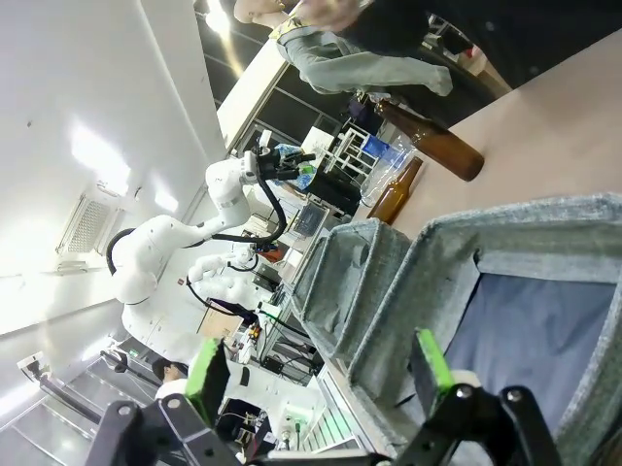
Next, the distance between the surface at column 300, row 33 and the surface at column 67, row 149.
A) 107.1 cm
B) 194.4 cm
B
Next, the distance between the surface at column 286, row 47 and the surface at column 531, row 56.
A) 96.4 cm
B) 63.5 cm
A
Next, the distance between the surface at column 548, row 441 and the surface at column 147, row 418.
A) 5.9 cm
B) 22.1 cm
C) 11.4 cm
C
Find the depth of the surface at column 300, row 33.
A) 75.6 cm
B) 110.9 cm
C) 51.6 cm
B
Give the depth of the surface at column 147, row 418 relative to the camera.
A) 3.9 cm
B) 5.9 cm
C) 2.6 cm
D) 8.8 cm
D
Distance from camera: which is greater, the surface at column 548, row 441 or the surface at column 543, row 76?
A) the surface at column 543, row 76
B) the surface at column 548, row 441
A
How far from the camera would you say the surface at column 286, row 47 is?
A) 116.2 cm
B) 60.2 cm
A
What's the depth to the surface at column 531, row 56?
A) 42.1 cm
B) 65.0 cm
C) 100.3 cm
A
